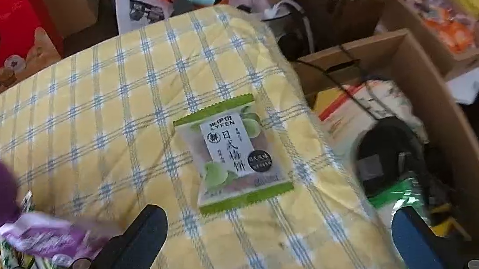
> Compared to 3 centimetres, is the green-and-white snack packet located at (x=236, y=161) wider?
yes
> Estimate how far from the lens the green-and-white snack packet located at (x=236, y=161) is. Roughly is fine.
18 centimetres
